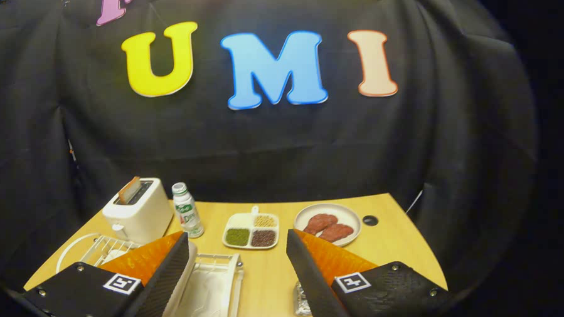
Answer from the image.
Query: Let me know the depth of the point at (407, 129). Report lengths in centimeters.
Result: 73.1cm
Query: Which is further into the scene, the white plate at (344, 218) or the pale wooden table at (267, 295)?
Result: The white plate
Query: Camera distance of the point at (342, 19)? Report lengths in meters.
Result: 0.548m
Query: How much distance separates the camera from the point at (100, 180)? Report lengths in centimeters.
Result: 67.0cm
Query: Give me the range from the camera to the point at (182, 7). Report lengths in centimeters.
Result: 45.8cm
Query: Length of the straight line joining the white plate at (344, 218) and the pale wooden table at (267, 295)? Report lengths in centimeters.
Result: 35.8cm
